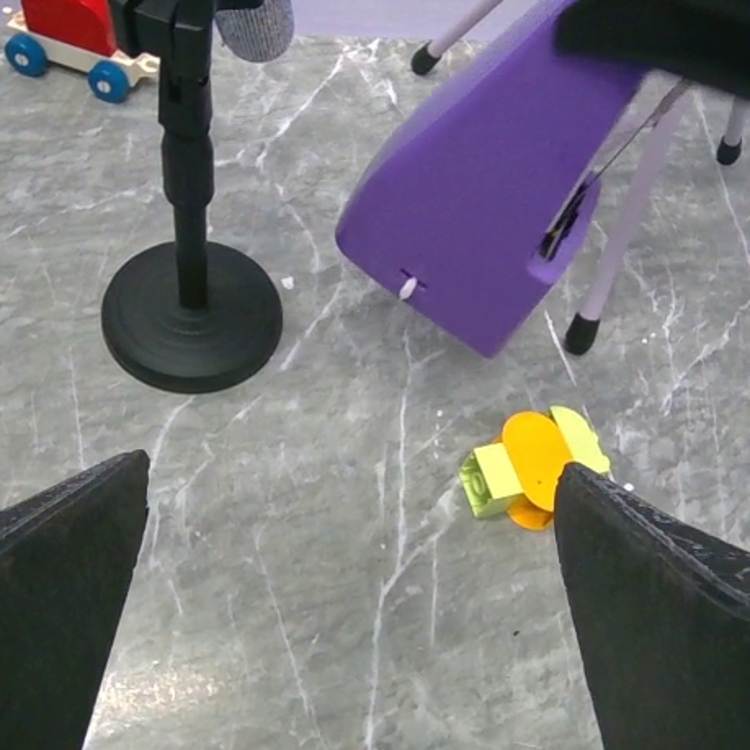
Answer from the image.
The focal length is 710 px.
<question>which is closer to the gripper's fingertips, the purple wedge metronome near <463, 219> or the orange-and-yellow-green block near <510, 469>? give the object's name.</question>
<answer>The purple wedge metronome.</answer>
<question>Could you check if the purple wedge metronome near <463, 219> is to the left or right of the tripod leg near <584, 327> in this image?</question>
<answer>Left.</answer>
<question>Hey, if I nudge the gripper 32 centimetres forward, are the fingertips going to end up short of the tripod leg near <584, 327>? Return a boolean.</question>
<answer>False</answer>
